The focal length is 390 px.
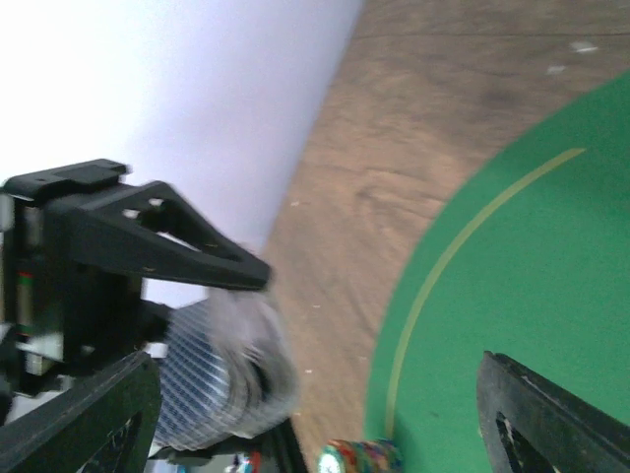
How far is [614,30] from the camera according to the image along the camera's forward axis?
24.5cm

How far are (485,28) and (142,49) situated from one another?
46.2 cm

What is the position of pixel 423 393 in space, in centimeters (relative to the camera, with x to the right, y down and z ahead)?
(9.0, 12.7, 30.9)

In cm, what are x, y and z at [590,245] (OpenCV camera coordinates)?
(16.5, 0.6, 22.7)

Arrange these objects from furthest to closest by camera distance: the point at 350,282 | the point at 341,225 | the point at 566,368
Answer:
1. the point at 341,225
2. the point at 350,282
3. the point at 566,368

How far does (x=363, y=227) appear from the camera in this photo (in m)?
0.44

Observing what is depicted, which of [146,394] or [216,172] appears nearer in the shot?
[146,394]

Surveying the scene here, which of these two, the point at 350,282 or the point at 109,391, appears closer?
the point at 109,391

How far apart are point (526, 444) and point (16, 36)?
67.7cm

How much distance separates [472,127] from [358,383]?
264 mm

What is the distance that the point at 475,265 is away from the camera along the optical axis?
0.29 meters

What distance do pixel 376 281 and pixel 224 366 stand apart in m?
0.28

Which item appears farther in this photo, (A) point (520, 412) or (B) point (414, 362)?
(B) point (414, 362)

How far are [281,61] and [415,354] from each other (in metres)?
0.50

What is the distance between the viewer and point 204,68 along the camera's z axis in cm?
59.0

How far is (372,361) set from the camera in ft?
1.22

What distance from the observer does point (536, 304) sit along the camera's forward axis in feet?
0.81

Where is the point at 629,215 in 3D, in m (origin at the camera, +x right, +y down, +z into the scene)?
(0.177, -0.012, 0.213)

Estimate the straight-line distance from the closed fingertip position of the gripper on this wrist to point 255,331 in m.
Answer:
0.05

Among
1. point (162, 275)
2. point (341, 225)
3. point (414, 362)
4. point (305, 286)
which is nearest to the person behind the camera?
point (162, 275)

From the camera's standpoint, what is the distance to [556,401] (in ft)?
0.22

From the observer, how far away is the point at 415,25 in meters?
0.44

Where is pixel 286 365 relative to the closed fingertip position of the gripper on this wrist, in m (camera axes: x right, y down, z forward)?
(-0.011, 0.014, 0.049)

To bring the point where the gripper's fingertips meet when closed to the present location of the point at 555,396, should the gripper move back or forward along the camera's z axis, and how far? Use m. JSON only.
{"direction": "back", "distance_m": 0.025}

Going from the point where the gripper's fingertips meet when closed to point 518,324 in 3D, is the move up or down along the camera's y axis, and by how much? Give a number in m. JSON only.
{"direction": "down", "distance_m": 0.025}

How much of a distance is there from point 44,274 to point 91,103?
1.701 feet

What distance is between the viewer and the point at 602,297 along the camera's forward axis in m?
0.21
